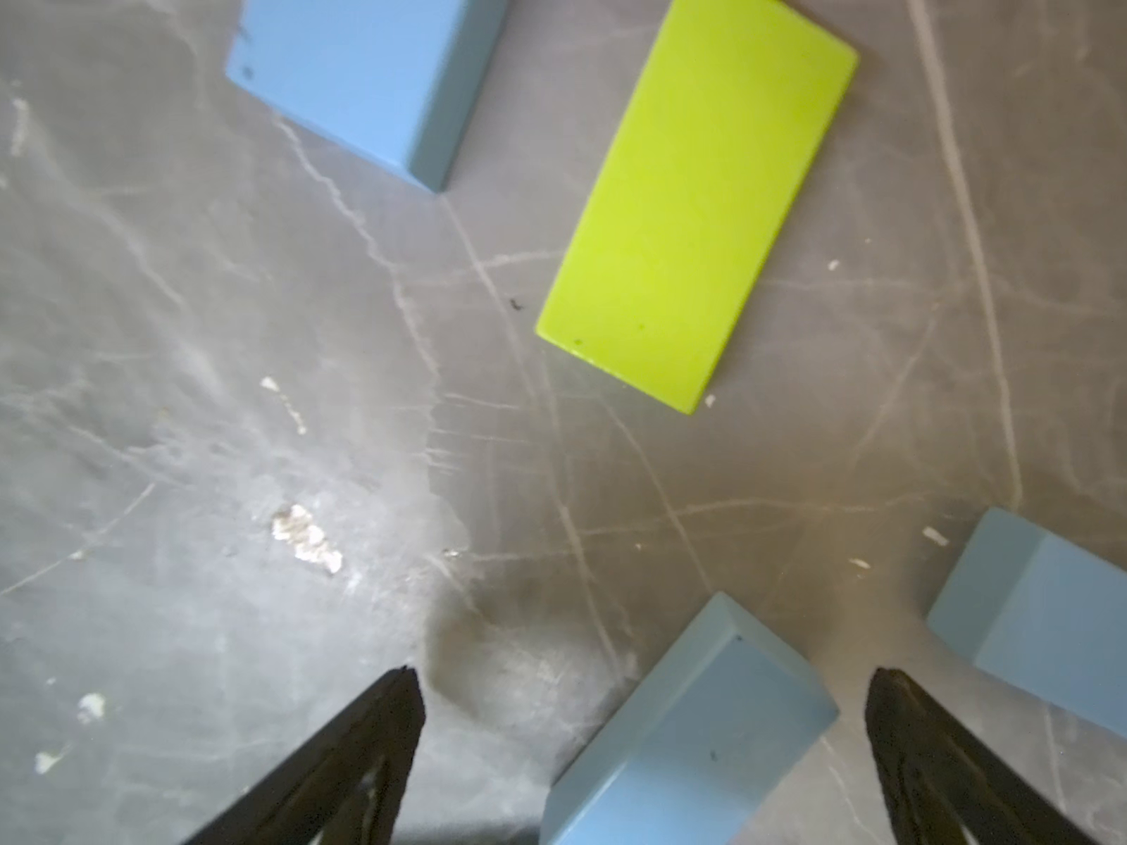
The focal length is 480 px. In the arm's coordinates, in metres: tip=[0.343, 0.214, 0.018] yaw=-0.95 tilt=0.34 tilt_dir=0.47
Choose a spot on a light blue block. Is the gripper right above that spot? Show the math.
Light blue block: at (698, 725)
Going straight down, the gripper lands at: (636, 690)
Offset right in the image ~ 0.011 m
Offset up in the image ~ -0.003 m
Image right, in the arm's axes = (cos(yaw), sin(yaw)) = (cos(-0.95), sin(-0.95)) = (0.582, -0.813)
Image up, in the arm's axes = (-sin(yaw), cos(yaw)) = (0.813, 0.582)
Move = offset right * image right + offset up * image up = 0.011 * (0.582, -0.813) + (-0.003) * (0.813, 0.582) = (0.004, -0.011) m
Target = tip + move = (0.343, 0.214) + (0.004, -0.011) = (0.347, 0.203) m
Length of the move = sqrt(0.004**2 + (-0.011)**2) = 0.012 m
Lined up (within 0.02 m)? 0.012 < 0.02, so yes
